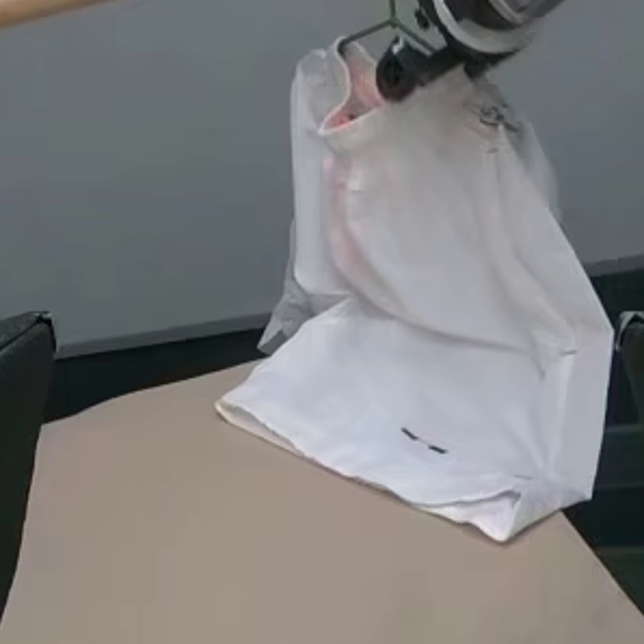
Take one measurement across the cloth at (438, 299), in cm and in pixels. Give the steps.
Actual size ≈ 25.9 cm
Opposite edges: (394, 490), (489, 82)
Size in the image = sqrt((489 - 394)^2 + (490 - 82)^2) = 419 px
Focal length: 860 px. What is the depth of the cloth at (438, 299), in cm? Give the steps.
Distance = focal length * actual size / size in the image = 860 * 25.9 / 419 = 53.2 cm
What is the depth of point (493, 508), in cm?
44.1
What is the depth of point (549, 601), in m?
0.375
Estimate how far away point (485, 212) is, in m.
0.563
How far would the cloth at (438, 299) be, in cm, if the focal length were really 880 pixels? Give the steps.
Distance = focal length * actual size / size in the image = 880 * 25.9 / 419 = 54.4 cm
